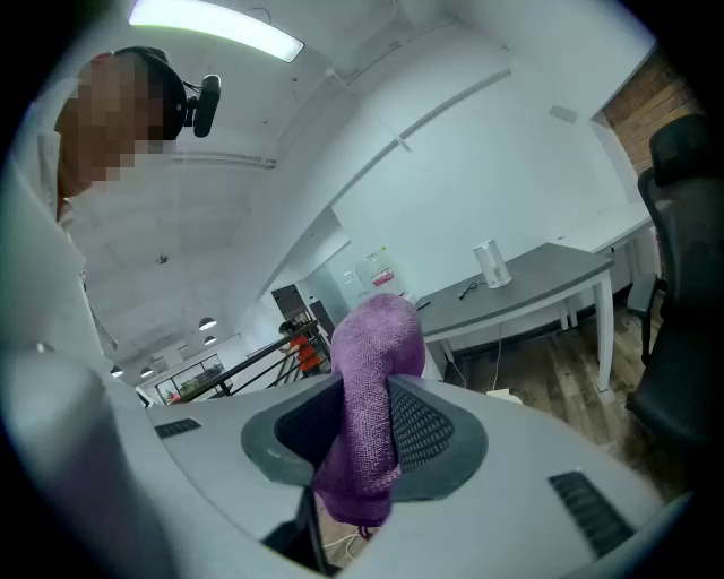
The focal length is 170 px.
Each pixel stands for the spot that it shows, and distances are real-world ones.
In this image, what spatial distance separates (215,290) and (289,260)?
3.706m

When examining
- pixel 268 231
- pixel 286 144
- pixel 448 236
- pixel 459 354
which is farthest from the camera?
pixel 268 231

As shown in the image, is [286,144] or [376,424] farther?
[286,144]

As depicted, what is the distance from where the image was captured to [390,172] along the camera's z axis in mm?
1400

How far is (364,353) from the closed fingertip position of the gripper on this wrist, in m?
0.017

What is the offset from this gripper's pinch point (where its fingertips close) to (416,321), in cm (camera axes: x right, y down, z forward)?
(4.6, -3.1, 1.7)

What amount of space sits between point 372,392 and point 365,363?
0.70 inches

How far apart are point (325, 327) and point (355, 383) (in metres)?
2.729

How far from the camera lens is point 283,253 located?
8.524 ft

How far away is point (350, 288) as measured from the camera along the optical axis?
4.705m

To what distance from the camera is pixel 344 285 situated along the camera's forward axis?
15.666 feet

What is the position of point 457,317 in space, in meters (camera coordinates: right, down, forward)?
(0.467, 0.130, 0.800)

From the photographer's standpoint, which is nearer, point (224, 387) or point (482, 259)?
point (482, 259)

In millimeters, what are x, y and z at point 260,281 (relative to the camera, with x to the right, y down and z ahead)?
(-2224, -226, 3321)

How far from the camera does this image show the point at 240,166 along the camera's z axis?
5.726 ft

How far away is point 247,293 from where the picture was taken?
394.7 centimetres

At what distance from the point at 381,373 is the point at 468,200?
1.526 m

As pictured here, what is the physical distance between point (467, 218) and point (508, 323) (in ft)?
3.201

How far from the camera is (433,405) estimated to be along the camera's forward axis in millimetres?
62

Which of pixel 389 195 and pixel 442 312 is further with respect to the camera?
pixel 389 195

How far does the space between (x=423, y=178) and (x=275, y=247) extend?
2.485 m

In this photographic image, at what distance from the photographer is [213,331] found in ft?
13.851

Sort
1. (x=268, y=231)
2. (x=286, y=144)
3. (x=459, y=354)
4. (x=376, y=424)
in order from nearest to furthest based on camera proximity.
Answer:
(x=376, y=424), (x=459, y=354), (x=286, y=144), (x=268, y=231)

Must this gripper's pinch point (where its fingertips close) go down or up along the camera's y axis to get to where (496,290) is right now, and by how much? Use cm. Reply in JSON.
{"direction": "up", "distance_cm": 6.2}

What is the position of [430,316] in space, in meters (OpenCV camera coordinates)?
(0.411, 0.154, 1.032)

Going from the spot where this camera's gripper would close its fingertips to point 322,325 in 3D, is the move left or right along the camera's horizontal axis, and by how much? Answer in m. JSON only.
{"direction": "left", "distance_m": 0.674}

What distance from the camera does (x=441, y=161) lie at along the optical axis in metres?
1.140
